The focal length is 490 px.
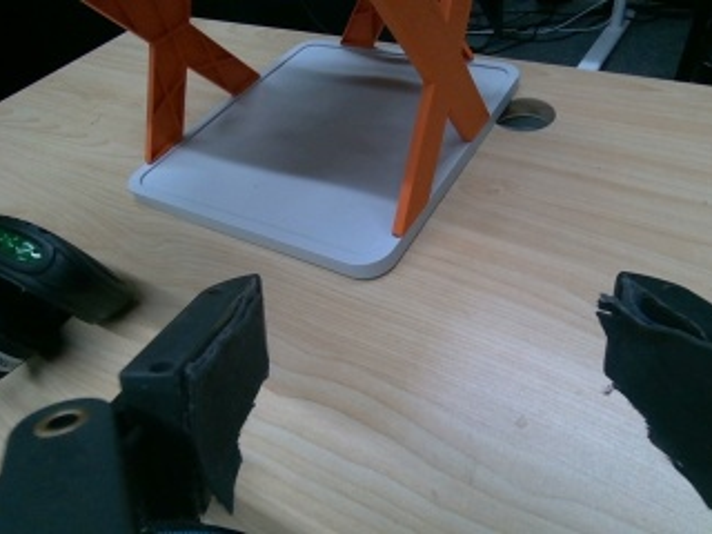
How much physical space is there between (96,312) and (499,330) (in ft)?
0.765

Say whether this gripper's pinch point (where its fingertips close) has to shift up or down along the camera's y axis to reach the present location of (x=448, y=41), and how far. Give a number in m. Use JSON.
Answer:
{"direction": "up", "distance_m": 0.134}

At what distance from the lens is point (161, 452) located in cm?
6.9

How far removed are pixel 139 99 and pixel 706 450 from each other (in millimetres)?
569

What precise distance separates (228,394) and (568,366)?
0.205 metres

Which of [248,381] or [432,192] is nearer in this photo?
[248,381]

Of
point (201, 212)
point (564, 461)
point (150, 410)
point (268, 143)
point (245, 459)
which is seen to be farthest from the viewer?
point (268, 143)

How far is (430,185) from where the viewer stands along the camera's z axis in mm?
307

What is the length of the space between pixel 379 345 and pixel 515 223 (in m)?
0.122

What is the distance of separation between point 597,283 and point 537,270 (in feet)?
0.111

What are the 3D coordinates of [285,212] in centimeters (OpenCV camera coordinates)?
(-4.8, -3.8, 34.0)

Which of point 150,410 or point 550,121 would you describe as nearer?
point 150,410

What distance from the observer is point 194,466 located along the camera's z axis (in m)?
0.069

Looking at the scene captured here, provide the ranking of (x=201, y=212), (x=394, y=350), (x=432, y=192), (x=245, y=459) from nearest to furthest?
(x=245, y=459), (x=394, y=350), (x=432, y=192), (x=201, y=212)

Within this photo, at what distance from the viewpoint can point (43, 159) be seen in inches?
18.66

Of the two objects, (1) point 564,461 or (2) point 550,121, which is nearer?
(1) point 564,461

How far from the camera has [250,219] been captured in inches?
13.56

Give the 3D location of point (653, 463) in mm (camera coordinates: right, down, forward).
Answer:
(129, 86, 200)

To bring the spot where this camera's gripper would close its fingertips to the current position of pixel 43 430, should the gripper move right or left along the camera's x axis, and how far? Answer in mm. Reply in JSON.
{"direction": "left", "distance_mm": 56}

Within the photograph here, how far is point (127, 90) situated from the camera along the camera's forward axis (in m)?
0.542

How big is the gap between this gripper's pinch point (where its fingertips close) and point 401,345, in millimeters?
157

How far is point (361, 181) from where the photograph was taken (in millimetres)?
348

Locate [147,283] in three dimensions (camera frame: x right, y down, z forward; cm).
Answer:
(-13.8, 1.1, 33.4)

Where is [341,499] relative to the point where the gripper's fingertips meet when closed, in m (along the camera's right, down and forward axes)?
(-0.024, 0.098, 0.106)

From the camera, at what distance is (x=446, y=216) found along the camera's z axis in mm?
323

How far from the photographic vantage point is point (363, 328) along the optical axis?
0.276 m

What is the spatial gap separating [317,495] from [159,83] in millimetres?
332
